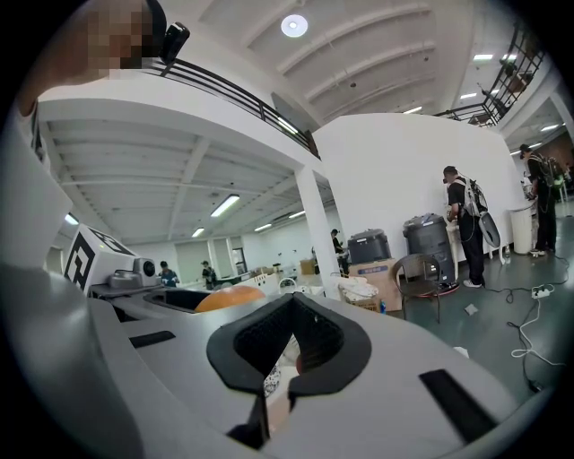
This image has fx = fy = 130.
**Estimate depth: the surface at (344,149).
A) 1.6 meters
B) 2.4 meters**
B

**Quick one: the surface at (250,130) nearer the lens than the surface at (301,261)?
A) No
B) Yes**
B

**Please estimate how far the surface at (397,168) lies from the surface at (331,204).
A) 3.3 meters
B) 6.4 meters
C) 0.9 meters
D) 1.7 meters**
A

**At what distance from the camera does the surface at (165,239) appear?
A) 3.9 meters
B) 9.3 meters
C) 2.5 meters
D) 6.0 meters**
A

